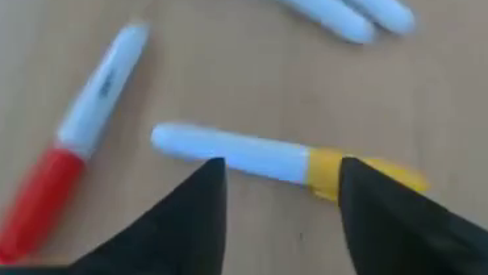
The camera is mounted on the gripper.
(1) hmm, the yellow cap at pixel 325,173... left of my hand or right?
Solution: My answer: right.
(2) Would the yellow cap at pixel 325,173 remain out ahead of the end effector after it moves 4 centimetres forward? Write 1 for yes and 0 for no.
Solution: 0
